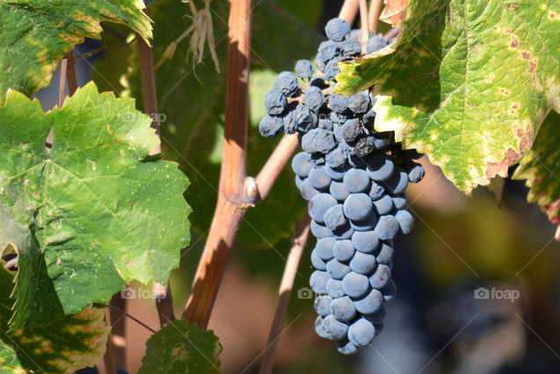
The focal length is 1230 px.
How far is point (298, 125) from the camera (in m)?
0.546
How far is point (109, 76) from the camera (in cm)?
68.9
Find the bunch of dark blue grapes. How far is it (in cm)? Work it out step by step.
Pixel: (344, 188)
Edge pixels: (328, 24), (365, 345)
Size in the image = sqrt((365 - 328)**2 + (345 - 24)**2) = 323 px
Physical size ~ 14.6 cm
Distance from the camera = focal length * physical size / size in the image = 1230 * 14.6 / 323 = 55.6 cm
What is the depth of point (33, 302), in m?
0.507
